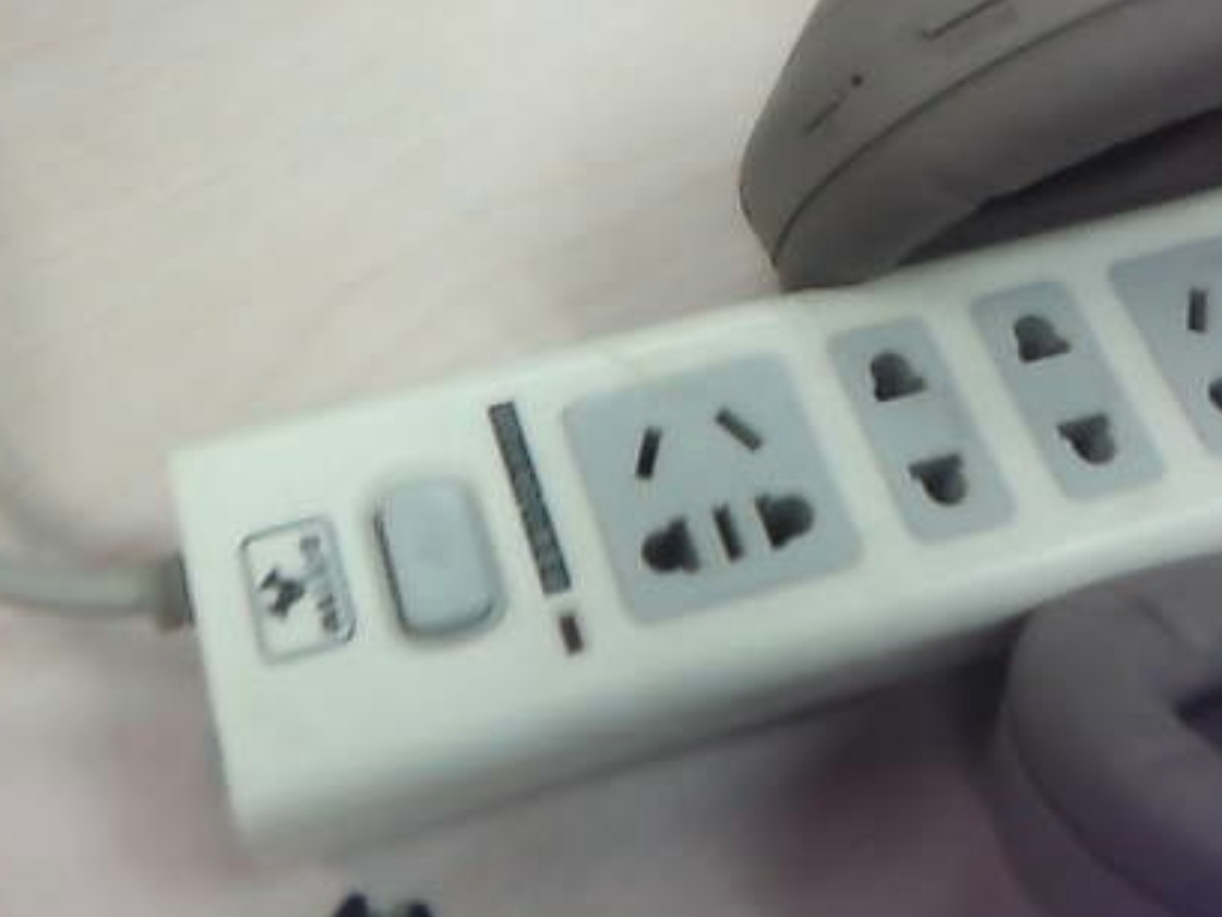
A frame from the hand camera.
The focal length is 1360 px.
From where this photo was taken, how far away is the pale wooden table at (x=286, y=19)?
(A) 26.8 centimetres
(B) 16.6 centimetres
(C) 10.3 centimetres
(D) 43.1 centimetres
(A) 26.8 centimetres
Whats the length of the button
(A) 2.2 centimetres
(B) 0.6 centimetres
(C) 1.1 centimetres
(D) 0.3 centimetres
(A) 2.2 centimetres
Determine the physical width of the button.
1.5 centimetres
